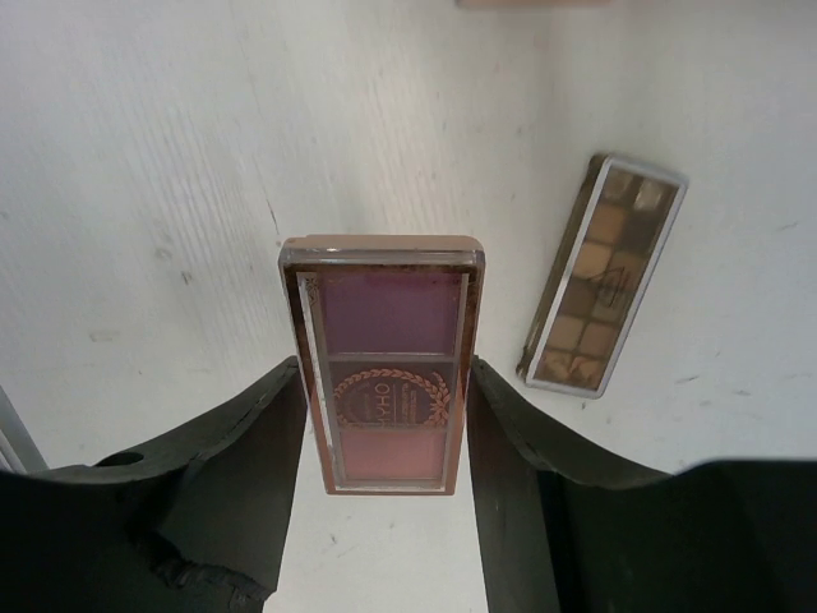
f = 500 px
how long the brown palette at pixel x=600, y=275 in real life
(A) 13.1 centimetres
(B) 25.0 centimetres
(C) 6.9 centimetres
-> A
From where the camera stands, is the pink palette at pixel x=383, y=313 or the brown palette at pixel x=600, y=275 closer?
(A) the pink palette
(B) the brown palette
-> A
